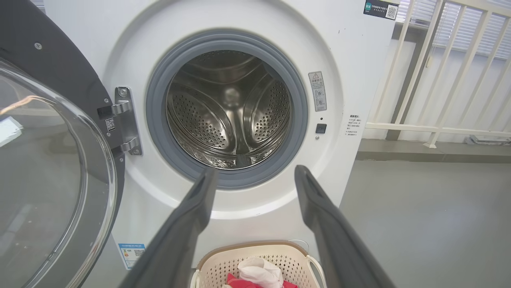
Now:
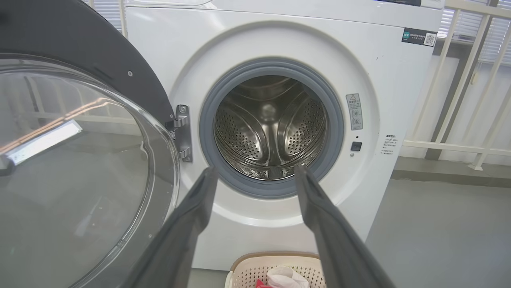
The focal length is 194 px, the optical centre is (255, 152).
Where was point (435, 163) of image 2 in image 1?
[395, 143]
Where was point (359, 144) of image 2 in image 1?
[324, 126]
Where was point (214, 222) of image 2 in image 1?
hidden
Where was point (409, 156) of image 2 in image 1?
[371, 138]
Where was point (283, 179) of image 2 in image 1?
[250, 166]
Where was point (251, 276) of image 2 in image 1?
[221, 271]
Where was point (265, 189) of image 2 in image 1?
[232, 179]
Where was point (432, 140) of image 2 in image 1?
[392, 121]
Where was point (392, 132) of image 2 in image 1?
[356, 112]
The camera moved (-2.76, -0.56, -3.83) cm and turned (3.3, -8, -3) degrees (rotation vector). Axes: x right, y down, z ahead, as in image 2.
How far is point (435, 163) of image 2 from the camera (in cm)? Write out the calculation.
Same point in image 1: (395, 143)
Lens distortion: too large to triangulate
Estimated depth ≈ 141.5 cm
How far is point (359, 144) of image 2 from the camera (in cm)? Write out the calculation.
Same point in image 1: (324, 126)
Lens distortion: small
Without the rotation = (324, 126) rotated by (-3.3, 8, 3) degrees = (357, 141)
Shift in y = 141 - 144 = -3 px, too small to triangulate
Estimated depth ≈ 43.8 cm
